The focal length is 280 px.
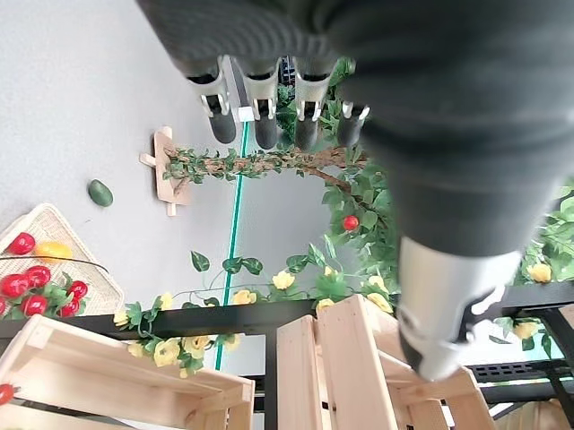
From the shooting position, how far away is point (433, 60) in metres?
0.046

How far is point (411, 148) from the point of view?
56 millimetres

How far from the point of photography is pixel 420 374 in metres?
0.086

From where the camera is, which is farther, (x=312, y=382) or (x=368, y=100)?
(x=312, y=382)

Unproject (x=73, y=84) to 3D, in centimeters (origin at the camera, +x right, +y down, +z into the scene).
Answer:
(-79.5, -52.6, 100.2)

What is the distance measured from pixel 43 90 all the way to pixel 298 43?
3.947 feet

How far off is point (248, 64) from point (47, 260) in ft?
2.985

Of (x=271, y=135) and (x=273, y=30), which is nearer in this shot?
(x=273, y=30)

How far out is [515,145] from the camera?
0.048 meters

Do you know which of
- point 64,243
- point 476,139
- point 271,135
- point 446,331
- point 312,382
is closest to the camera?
point 476,139

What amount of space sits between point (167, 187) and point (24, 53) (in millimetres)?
734

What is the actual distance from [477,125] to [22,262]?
967 millimetres

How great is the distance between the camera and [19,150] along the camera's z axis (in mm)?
776

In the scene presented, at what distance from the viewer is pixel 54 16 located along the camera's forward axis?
94.8 centimetres

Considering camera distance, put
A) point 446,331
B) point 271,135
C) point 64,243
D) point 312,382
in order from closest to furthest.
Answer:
point 446,331 → point 271,135 → point 312,382 → point 64,243

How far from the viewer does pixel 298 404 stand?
0.241 meters

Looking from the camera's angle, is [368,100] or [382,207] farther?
[382,207]

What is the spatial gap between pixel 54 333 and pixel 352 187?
105.0cm

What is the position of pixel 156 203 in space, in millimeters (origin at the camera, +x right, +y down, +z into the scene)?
(-703, -138, 1420)

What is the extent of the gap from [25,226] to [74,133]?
450mm

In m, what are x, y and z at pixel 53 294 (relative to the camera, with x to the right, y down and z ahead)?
(-0.619, 0.163, 0.715)

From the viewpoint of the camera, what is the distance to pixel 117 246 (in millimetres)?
1097

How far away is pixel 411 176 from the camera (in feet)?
0.194
